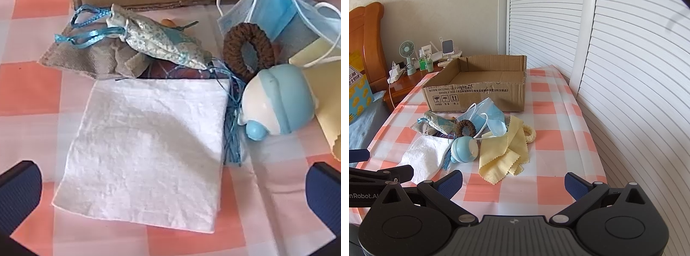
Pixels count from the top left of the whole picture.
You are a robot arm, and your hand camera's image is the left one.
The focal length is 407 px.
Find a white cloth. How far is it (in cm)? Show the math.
Pixel: (149, 152)
Endpoints: (73, 138), (222, 158)
Size in the image = √((222 - 73)² + (158 - 138)²) = 150 px
Real size ≈ 9.6 cm
Distance = focal length · real size / size in the image = 407 · 9.6 / 150 = 26.0 cm
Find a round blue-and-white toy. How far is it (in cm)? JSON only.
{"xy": [277, 103], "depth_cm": 24.5}
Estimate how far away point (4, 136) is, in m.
0.268
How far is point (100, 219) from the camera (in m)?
0.218
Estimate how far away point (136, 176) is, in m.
0.236
